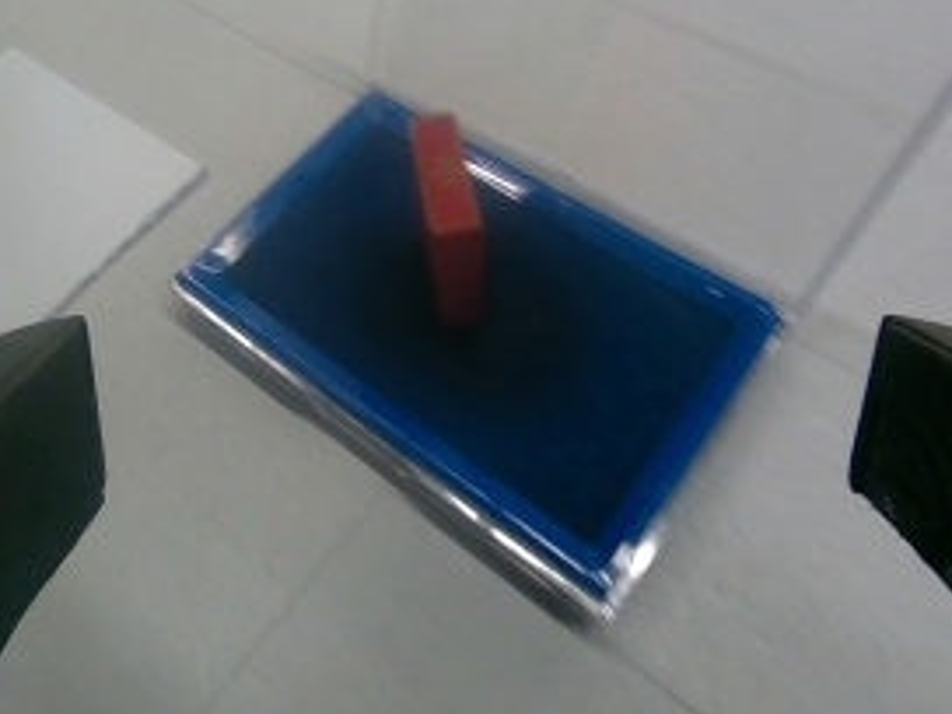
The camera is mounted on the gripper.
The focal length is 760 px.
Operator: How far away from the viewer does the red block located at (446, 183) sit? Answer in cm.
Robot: 16.4 centimeters.
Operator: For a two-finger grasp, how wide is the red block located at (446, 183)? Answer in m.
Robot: 0.012 meters wide.
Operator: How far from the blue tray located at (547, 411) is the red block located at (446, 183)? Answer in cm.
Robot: Close to 5.8 centimeters.
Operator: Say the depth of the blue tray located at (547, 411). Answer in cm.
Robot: I'd say 17.7 centimeters.
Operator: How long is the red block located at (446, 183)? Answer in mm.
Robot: It's about 49 millimeters long.
